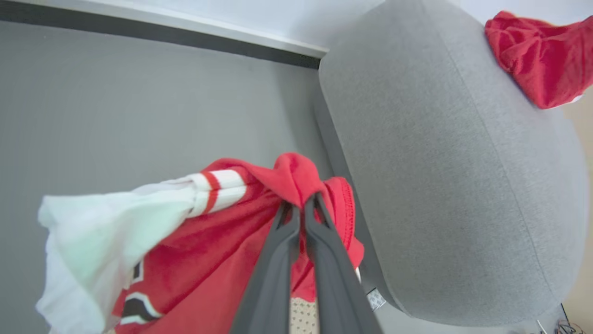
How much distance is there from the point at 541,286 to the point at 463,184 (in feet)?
0.524

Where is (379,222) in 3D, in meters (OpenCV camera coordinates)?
(0.149, 0.081, 0.402)

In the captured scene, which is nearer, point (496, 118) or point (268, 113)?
point (496, 118)

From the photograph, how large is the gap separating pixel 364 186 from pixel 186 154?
0.327 m

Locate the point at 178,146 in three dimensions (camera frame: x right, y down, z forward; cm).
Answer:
(-20.7, -5.3, 39.6)

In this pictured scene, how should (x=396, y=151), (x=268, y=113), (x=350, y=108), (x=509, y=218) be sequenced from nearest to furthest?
(x=509, y=218) < (x=396, y=151) < (x=350, y=108) < (x=268, y=113)

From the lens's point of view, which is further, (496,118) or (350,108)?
(350,108)

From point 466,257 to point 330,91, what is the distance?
0.360 m

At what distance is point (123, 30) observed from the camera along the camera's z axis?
15.70 inches

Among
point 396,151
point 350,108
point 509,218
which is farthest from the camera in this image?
point 350,108

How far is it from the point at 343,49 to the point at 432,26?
148 millimetres

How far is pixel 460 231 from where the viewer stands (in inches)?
11.97

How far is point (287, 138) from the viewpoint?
0.534m

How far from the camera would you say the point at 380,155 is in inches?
14.97

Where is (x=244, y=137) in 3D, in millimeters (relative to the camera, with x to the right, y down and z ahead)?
(-107, -83, 473)

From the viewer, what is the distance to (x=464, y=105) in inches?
11.91

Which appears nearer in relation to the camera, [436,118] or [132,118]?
[436,118]

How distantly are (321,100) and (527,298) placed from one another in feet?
1.508

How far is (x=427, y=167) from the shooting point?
0.327m

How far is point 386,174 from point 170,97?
0.413 metres

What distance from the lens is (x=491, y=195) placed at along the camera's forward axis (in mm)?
285

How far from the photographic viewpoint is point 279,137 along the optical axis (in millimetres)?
522

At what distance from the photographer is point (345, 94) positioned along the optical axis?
42.1cm
